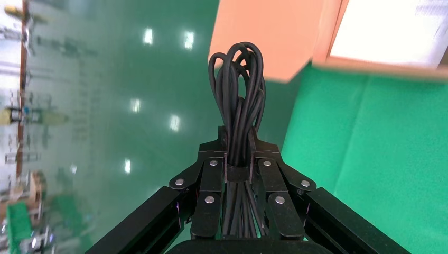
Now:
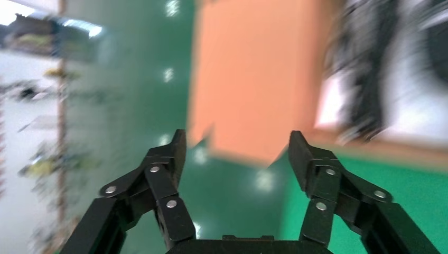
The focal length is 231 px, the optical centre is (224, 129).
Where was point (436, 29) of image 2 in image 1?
out of view
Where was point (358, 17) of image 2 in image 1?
out of view
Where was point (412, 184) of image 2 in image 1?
[383, 97]
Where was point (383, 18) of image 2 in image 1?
out of view
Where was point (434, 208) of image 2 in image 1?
[394, 114]
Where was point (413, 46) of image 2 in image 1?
out of view
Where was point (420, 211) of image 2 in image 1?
[384, 117]
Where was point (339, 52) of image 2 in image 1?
out of view
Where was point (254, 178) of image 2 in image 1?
hidden
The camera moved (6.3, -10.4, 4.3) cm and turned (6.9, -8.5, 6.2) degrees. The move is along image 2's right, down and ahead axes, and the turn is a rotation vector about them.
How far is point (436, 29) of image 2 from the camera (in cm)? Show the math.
Match in image 1: out of view, so can't triangulate
Depth by eye ≈ 24.5 cm
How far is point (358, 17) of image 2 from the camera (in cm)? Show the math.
Match in image 1: out of view, so can't triangulate
Depth by eye ≈ 29.8 cm
